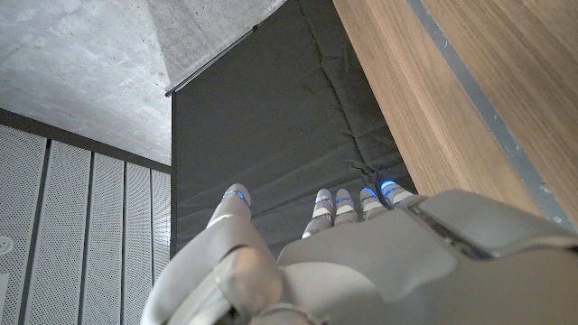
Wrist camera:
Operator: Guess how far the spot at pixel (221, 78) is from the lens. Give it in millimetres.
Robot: 925 mm
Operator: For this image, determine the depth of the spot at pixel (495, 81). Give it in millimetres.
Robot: 171 mm
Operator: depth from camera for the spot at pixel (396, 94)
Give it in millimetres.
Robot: 373 mm
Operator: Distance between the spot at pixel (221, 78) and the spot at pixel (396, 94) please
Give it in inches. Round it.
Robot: 31 in
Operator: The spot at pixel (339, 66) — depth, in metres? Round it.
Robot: 0.65 m
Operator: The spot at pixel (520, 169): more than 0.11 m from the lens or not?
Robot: Yes
